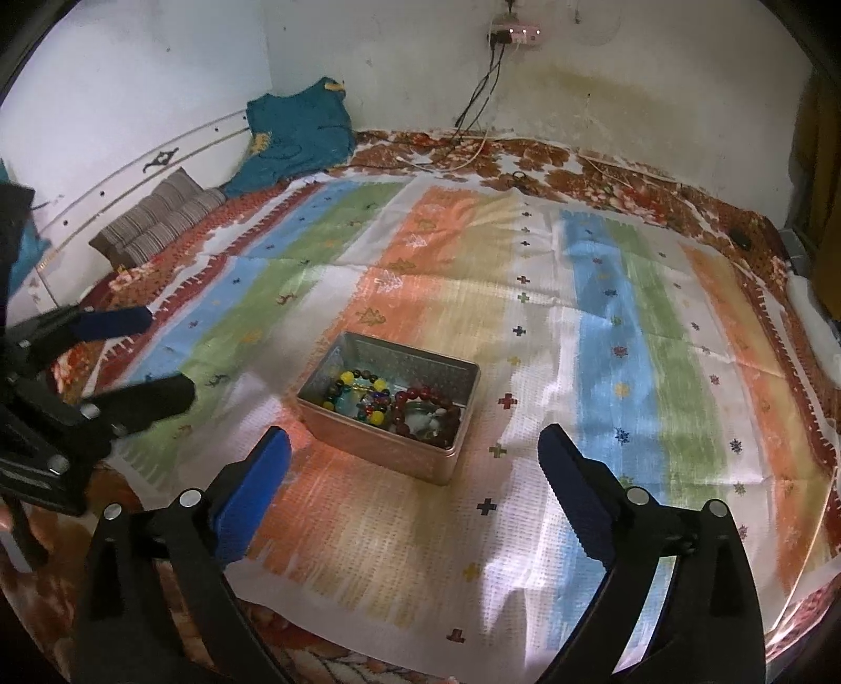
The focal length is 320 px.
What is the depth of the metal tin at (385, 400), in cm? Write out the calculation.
Actual size ≈ 11.1 cm
Edges: (366, 460), (404, 345)
Apparent size = √((404 - 366)² + (460 - 345)²) = 121 px
Distance from the camera = focal length × actual size / apparent size = 320 × 11.1 / 121 = 29.4 cm
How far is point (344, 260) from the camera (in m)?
0.51
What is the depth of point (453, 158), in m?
0.84
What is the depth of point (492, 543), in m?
0.22
